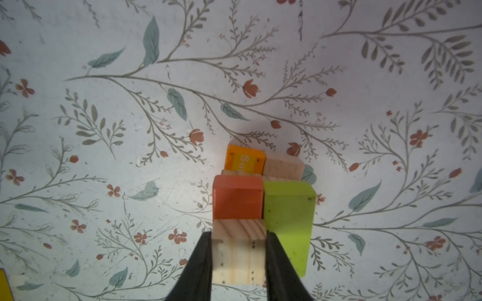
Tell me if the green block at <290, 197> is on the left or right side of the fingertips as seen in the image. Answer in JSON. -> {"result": "right"}
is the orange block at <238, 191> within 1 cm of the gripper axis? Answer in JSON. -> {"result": false}
